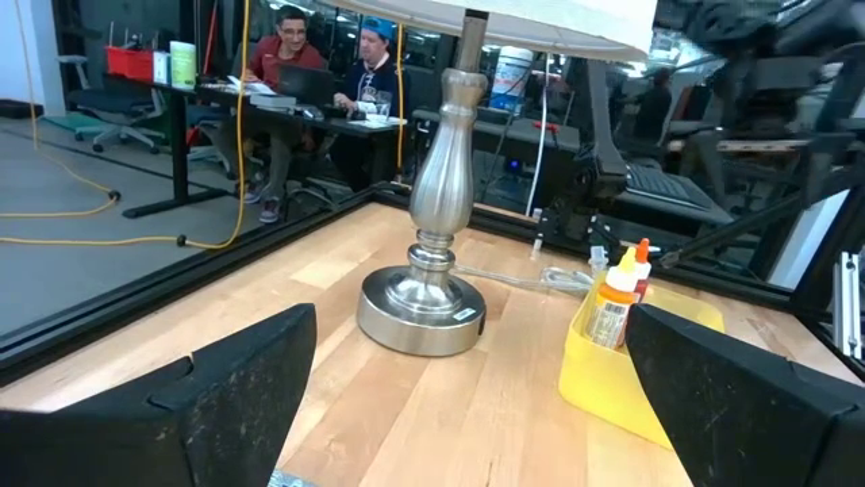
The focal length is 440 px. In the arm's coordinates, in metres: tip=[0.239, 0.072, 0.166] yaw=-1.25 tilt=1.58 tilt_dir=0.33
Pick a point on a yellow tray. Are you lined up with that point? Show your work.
Yellow tray: pixel (599, 383)
Spot straight below the gripper: below the image
Offset right in the image ~ 0.154 m
Offset up in the image ~ 0.209 m
Image right, in the arm's axes = (cos(yaw), sin(yaw)) = (cos(-1.25), sin(-1.25)) = (0.315, -0.949)
Image up, in the arm's axes = (-sin(yaw), cos(yaw)) = (0.949, 0.315)
Move = offset right * image right + offset up * image up = 0.154 * (0.315, -0.949) + 0.209 * (0.949, 0.315) = (0.247, -0.080) m
Target = tip + move = (0.239, 0.072) + (0.247, -0.080) = (0.486, -0.008) m
Length of the move = sqrt(0.247**2 + (-0.080)**2) = 0.260 m
Lined up (within 0.02 m)? 0.260 >= 0.02, so no
